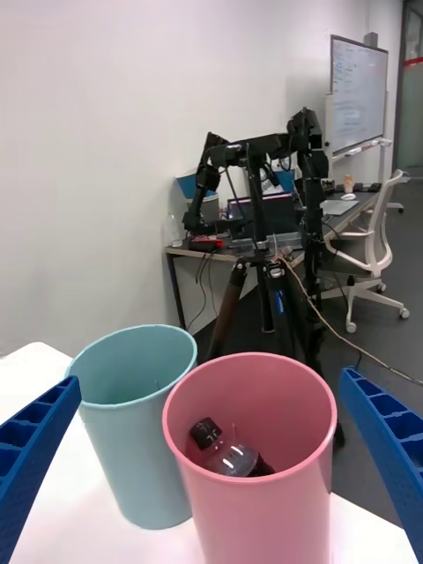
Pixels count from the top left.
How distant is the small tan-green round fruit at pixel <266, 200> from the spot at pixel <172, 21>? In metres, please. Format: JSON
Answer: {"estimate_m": null}
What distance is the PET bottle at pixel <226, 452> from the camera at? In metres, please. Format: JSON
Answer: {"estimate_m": 0.39}
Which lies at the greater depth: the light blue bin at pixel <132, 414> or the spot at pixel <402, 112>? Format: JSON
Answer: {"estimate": "spot at pixel <402, 112>"}
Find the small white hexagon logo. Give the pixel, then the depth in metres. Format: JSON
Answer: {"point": null, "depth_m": null}
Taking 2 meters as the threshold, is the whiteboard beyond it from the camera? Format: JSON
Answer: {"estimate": true}
